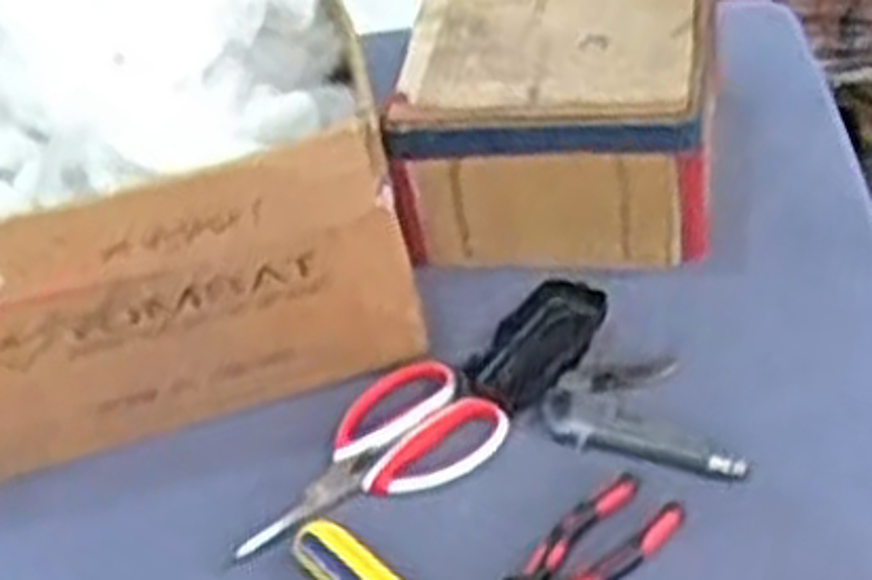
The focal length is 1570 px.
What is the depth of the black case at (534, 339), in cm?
102.5
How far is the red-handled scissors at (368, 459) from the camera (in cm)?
95.0
